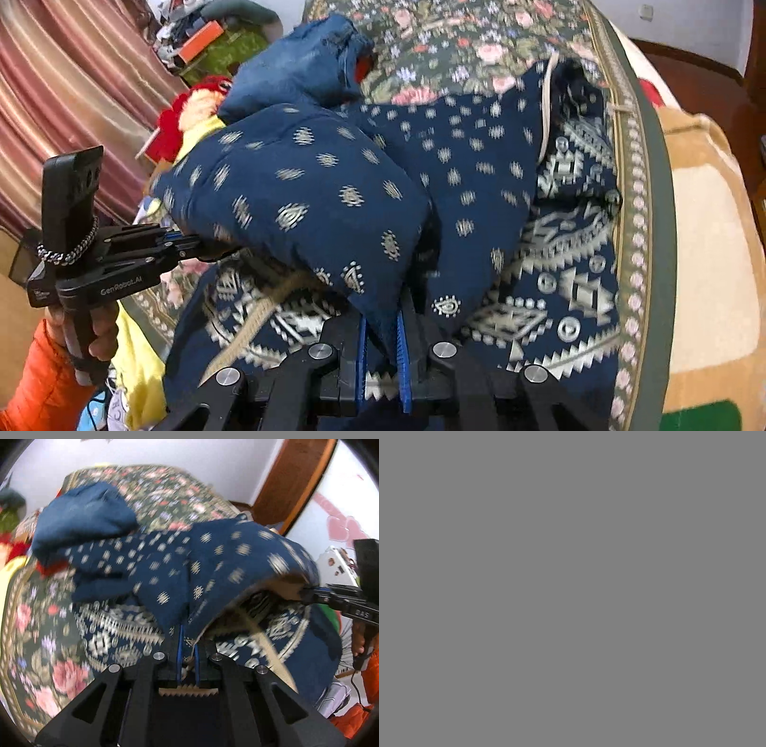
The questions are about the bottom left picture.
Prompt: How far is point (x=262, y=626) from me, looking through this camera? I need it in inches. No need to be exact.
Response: Approximately 6 inches.

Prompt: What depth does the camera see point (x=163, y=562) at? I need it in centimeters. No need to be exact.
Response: It's roughly 21 centimeters from the lens.

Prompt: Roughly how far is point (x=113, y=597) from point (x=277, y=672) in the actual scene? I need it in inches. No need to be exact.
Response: Roughly 9 inches in a straight line.

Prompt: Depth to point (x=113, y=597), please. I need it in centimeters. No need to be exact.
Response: 20 centimeters or so.

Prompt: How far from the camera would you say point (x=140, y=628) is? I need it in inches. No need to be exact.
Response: The depth is 7 inches.

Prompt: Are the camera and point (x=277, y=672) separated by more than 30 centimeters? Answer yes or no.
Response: no

